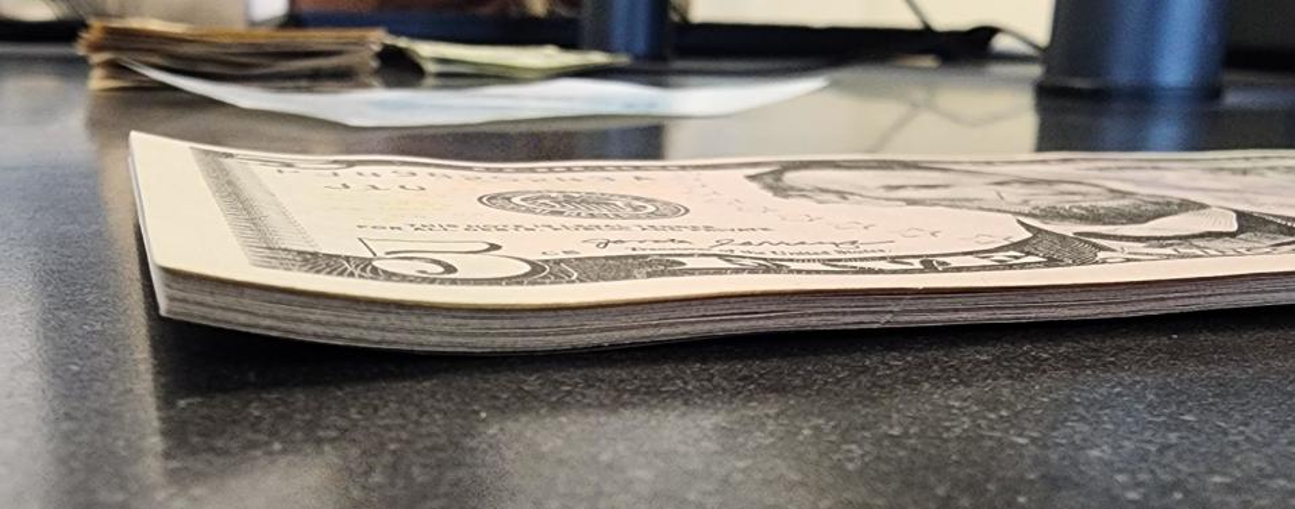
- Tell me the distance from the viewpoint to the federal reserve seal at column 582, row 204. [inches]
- 6.3 in
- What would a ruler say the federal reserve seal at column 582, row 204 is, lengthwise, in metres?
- 0.017 m
